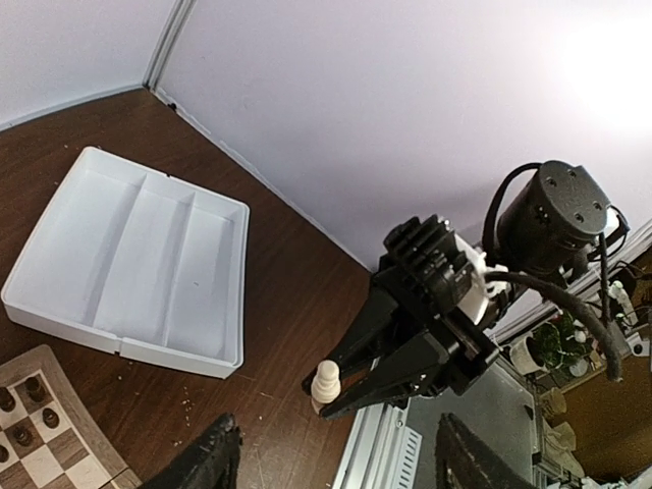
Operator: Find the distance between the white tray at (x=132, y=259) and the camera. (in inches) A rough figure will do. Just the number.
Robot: 15
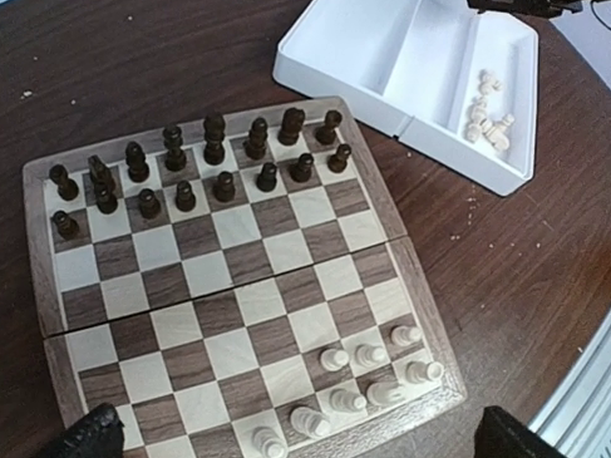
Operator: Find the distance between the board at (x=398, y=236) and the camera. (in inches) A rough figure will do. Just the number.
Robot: 13
